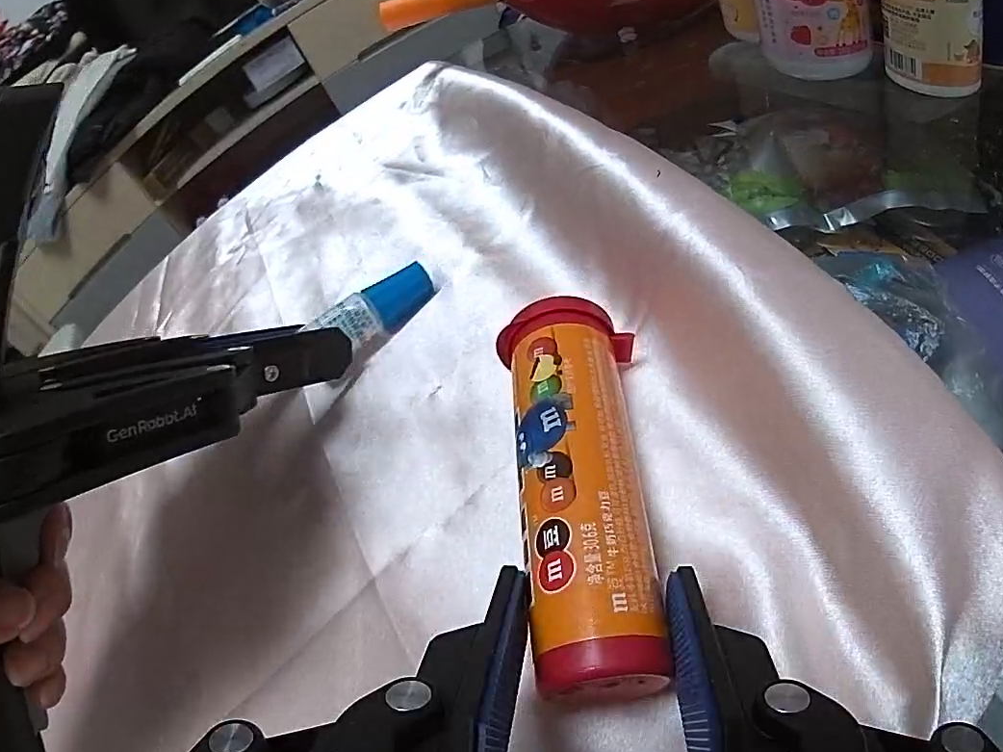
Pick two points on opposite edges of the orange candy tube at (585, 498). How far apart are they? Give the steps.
True span ≈ 2.6 cm
Endpoints: (521, 506), (643, 492)
Apparent span = √((643 - 521)² + (506 - 492)²) = 123 px
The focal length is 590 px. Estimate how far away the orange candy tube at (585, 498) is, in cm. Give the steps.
Distance = focal length × true span / apparent span = 590 × 2.6 / 123 = 12.5 cm
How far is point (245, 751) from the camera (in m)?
0.060
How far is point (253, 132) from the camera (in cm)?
121.3
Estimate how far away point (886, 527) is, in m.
0.113
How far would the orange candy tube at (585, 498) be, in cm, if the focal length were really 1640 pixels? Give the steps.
Distance = focal length × true span / apparent span = 1640 × 2.6 / 123 = 34.7 cm
